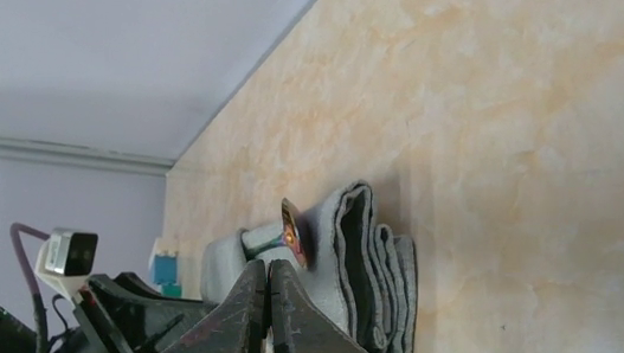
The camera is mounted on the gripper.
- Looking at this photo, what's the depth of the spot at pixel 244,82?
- The depth is 55.5 cm.
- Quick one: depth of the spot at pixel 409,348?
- 21.5 cm or so.
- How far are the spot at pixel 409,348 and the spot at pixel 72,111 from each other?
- Roughly 63.3 cm.
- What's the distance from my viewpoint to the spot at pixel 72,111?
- Its depth is about 69.9 cm.
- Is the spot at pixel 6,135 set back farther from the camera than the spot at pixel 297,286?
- yes
